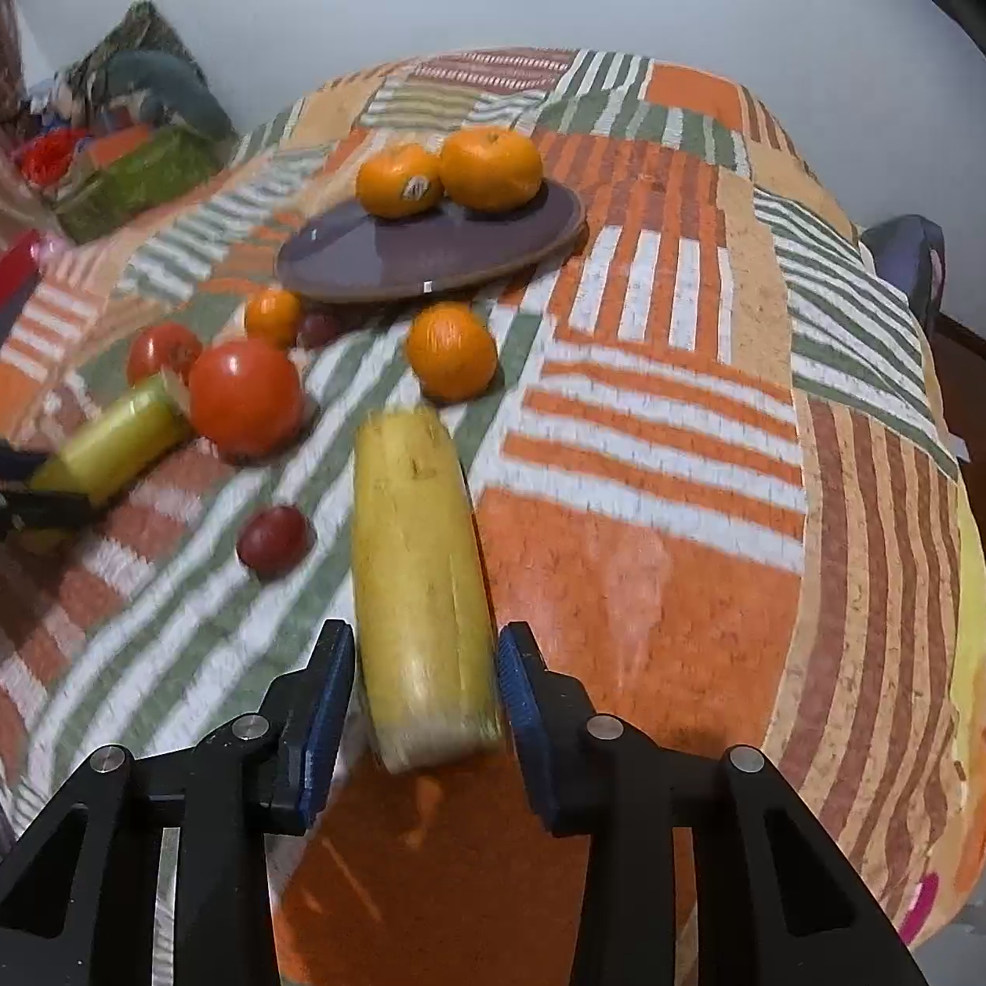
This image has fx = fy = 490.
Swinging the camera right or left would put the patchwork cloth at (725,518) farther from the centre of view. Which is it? left
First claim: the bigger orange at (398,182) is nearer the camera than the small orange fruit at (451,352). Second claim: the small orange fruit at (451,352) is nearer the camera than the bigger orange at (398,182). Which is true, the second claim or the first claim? the second claim
